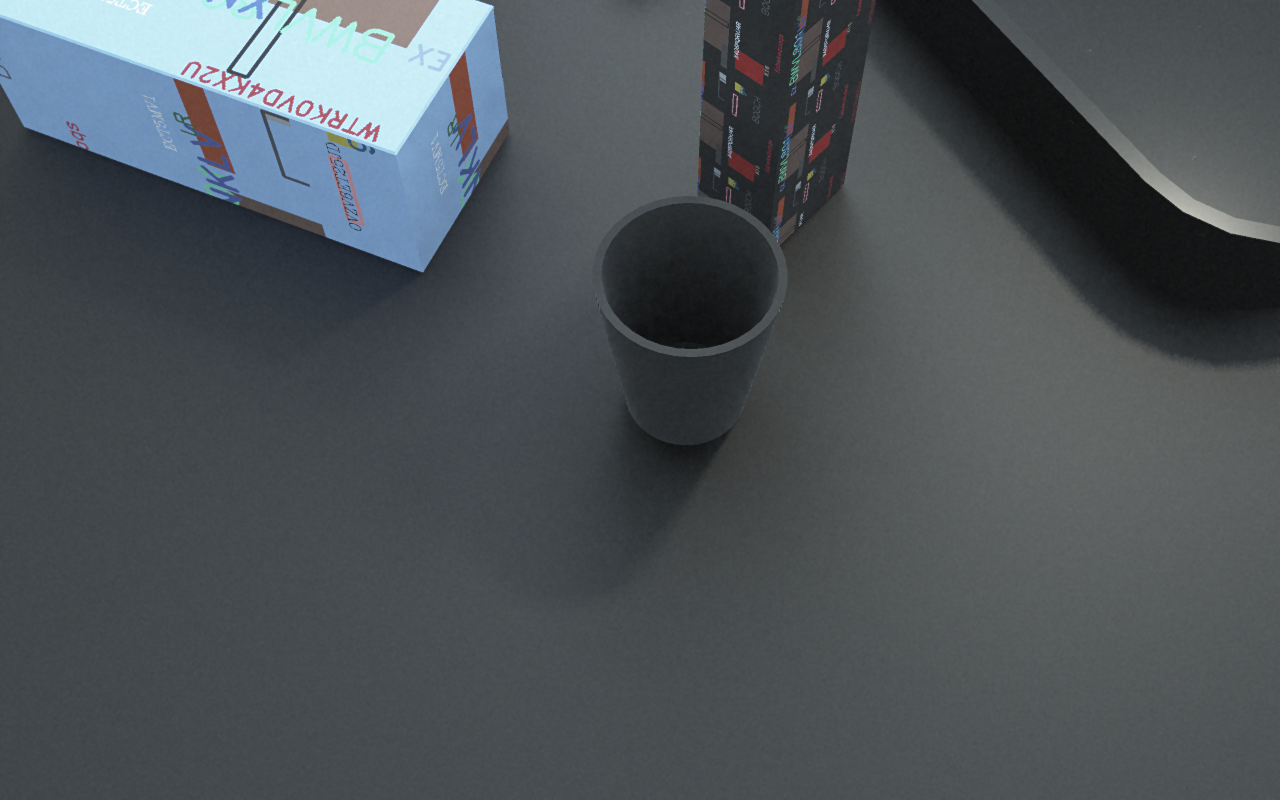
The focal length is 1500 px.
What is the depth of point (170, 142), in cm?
59.3
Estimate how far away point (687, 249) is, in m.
0.534
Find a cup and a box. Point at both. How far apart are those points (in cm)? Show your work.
Cup: at (688, 302), depth ~ 55.6 cm
Box: at (276, 103), depth ~ 54.5 cm
Offset in the image plane ~ 16.6 cm
Depth offset = 55.6 - 54.5 = 1.1 cm
Total distance = sqrt(offset in the image plane**2 + depth offset**2) = sqrt(16.6**2 + 1.1**2) = 16.6 cm
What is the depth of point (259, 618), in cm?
52.4
